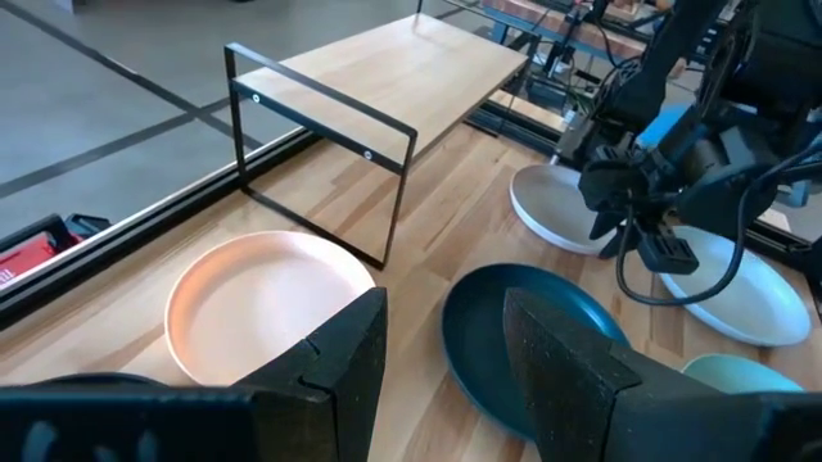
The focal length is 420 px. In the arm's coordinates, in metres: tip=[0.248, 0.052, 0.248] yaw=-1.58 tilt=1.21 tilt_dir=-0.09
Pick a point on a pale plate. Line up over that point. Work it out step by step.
Pale plate: pixel (275, 281)
Spot straight below the gripper: below the picture
Gap right in the picture ≈ -0.101 m
Gap up in the picture ≈ 0.218 m
Picture right, in the arm's axes = (cos(yaw), sin(yaw)) = (cos(-1.58), sin(-1.58)) = (-0.009, -1.000)
Picture up, in the arm's axes = (-sin(yaw), cos(yaw)) = (1.000, -0.009)
Move = gap right * picture right + gap up * picture up = -0.101 * (-0.009, -1.000) + 0.218 * (1.000, -0.009) = (0.219, 0.099) m
Target = tip + move = (0.248, 0.052) + (0.219, 0.099) = (0.467, 0.151) m
Distance to move = sqrt(0.219^2 + 0.099^2) = 0.240 m
Lined up before the move (within 0.02 m)? 0.240 >= 0.02, so no
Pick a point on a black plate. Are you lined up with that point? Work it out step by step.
Black plate: pixel (472, 309)
Spot straight below the gripper: below the picture
Gap right in the picture ≈ 0.103 m
Gap up in the picture ≈ 0.207 m
Picture right, in the arm's axes = (cos(yaw), sin(yaw)) = (cos(-1.58), sin(-1.58)) = (-0.009, -1.000)
Picture up, in the arm's axes = (-sin(yaw), cos(yaw)) = (1.000, -0.009)
Move = gap right * picture right + gap up * picture up = 0.103 * (-0.009, -1.000) + 0.207 * (1.000, -0.009) = (0.206, -0.105) m
Target = tip + move = (0.248, 0.052) + (0.206, -0.105) = (0.454, -0.053) m
Distance to move = sqrt(0.206^2 + (-0.105)^2) = 0.231 m
Lined up (within 0.02 m)? 0.231 >= 0.02, so no
